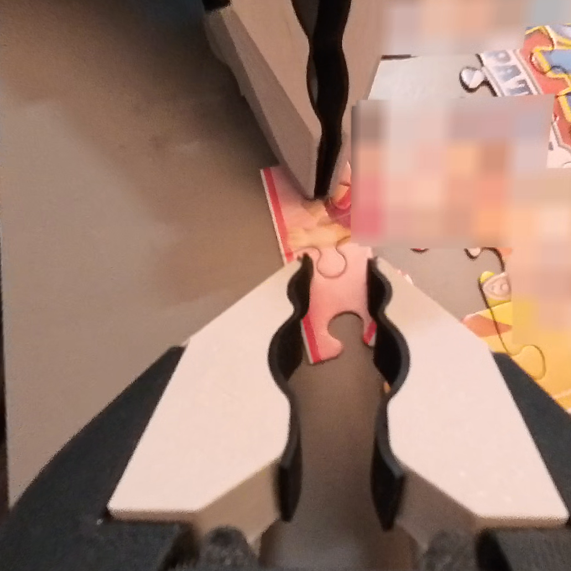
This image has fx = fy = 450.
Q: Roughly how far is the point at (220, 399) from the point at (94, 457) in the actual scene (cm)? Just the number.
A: 2.1
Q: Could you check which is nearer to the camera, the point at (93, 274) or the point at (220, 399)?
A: point at (220, 399)
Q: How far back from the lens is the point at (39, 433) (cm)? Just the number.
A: 15.6
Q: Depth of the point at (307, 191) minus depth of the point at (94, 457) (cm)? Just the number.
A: 8.8
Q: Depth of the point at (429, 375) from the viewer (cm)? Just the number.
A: 8.4
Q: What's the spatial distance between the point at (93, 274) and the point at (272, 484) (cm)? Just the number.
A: 12.7
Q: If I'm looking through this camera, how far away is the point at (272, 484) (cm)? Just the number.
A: 6.9
